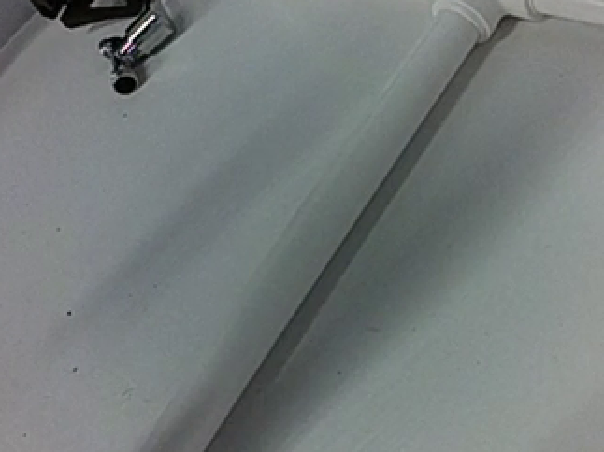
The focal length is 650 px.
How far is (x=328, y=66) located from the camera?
0.374 metres

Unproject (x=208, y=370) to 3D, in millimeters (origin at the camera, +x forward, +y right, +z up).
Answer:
(279, -42, -63)

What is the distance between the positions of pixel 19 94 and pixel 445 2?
0.456 meters

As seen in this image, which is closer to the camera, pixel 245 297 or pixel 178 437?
pixel 178 437

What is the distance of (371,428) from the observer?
0.828 feet

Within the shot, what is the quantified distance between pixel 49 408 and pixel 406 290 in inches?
8.99

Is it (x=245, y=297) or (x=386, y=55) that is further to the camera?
(x=386, y=55)

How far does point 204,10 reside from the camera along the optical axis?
483mm

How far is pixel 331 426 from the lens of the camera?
0.860ft

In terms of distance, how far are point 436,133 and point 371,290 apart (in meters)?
0.086

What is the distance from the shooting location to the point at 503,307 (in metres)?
0.248

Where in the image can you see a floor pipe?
[361, 148]

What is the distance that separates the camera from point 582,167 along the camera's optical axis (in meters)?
0.259

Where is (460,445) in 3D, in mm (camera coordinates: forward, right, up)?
(230, 59, -84)

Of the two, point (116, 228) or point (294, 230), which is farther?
point (116, 228)

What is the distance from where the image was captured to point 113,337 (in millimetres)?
356

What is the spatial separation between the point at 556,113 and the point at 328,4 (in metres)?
0.187

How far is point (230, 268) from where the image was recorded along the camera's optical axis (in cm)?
33.4
